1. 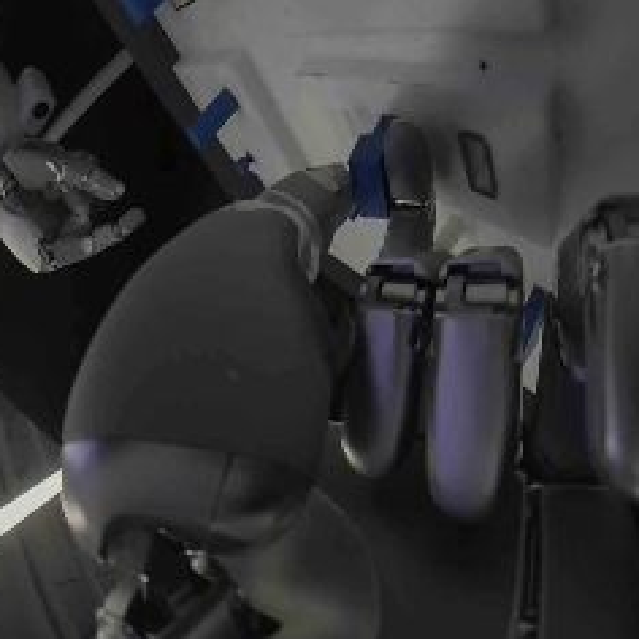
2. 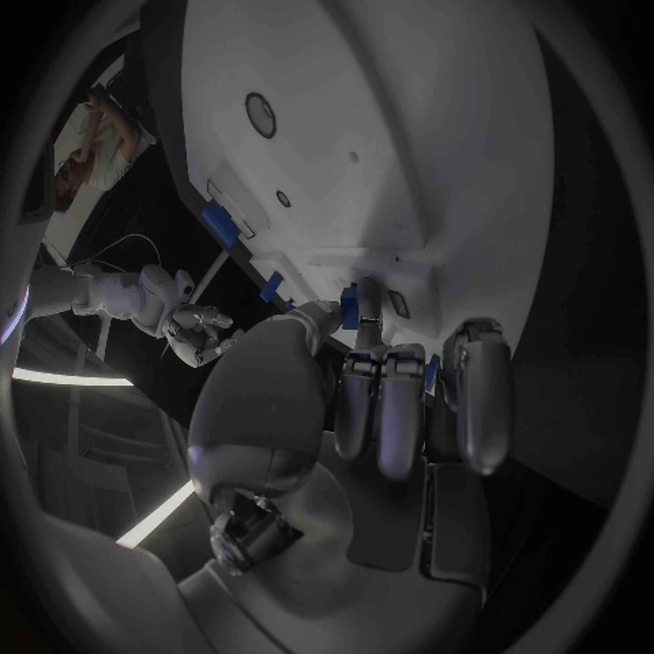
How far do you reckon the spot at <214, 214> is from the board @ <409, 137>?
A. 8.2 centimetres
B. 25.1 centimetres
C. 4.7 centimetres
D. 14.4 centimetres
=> B
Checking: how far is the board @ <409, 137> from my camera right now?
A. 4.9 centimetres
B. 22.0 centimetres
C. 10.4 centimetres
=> A
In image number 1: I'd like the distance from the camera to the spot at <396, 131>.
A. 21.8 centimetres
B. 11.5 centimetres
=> B
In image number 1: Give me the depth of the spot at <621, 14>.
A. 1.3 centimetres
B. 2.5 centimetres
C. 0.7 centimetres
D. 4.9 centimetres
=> D
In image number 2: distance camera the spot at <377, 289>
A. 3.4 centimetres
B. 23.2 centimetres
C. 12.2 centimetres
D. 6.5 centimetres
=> C
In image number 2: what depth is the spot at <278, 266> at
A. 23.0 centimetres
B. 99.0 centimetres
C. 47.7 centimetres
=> A
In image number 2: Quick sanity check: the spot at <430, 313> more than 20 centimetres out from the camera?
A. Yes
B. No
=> B
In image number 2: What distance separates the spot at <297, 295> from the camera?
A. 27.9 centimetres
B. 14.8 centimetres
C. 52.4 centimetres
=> A
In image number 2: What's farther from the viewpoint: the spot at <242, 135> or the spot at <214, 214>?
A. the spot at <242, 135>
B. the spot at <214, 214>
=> B
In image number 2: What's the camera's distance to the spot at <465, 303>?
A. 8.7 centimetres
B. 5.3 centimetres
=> A
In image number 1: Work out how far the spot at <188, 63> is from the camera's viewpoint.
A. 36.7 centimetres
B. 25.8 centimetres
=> B
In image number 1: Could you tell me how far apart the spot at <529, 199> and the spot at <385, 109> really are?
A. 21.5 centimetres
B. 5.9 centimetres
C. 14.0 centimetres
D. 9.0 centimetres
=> B
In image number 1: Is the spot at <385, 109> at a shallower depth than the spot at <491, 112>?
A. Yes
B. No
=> B
